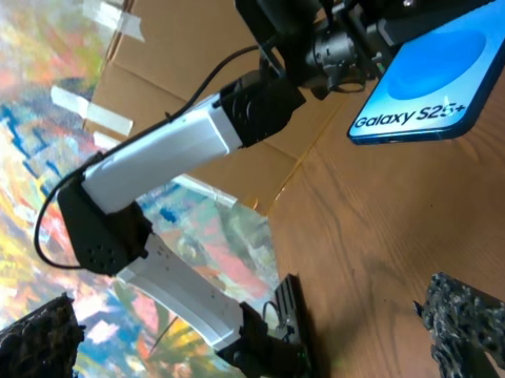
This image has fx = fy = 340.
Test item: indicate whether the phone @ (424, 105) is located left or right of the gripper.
Right

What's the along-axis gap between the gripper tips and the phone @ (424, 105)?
11.9 centimeters

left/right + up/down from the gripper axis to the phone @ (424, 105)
10.3 centimeters to the right, then 3.5 centimeters up

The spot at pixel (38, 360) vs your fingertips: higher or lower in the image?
Lower

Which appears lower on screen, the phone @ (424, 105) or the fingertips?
The fingertips

